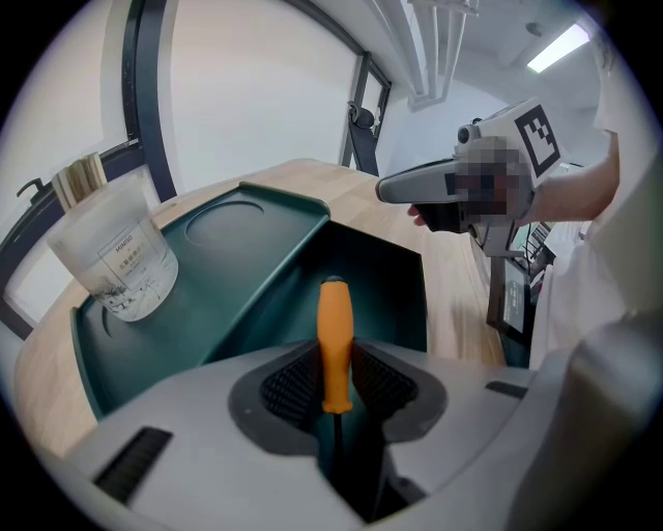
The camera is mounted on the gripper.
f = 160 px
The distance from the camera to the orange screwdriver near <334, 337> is 10.5 cm.
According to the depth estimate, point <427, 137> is 148.5 cm from the camera.
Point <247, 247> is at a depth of 11.3 cm.
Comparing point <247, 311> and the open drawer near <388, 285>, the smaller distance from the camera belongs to point <247, 311>.
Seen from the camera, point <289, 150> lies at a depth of 90.1 cm.
